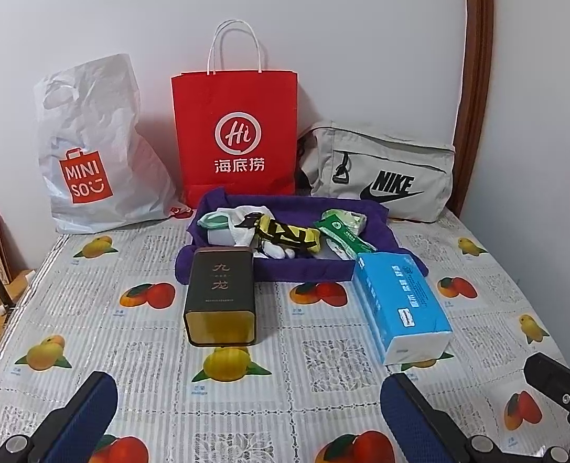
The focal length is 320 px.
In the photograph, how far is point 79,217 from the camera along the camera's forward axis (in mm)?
521

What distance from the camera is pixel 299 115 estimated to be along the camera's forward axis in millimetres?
707

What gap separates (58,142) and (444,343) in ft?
2.114

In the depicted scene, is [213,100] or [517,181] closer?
[213,100]

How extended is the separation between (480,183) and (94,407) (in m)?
0.942

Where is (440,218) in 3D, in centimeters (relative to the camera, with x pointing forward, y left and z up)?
(71.2, -37.4, 4.2)

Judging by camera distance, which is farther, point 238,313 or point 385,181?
point 385,181

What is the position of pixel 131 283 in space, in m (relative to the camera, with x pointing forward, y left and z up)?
(0.441, 0.230, -0.074)

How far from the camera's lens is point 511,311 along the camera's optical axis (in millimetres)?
451

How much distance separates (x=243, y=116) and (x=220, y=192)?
6.03 inches

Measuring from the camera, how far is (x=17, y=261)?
698mm

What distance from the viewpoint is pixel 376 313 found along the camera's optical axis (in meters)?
0.378

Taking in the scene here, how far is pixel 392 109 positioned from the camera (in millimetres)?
740

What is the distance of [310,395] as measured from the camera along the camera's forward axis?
0.312 metres

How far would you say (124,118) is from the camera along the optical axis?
0.457 metres

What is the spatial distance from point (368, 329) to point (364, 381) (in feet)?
0.286

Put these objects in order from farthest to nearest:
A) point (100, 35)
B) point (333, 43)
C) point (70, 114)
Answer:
point (333, 43) > point (100, 35) > point (70, 114)

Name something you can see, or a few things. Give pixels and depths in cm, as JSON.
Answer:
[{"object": "dark tin", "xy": [222, 303], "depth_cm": 33.9}, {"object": "blue tissue pack", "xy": [404, 308], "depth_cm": 35.7}, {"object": "green packet", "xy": [344, 229], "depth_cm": 56.1}, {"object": "fruit-print tablecloth", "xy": [234, 444], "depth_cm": 25.6}, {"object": "red paper bag", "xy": [236, 130], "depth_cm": 57.7}, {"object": "grey Nike pouch", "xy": [380, 177], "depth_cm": 62.9}]
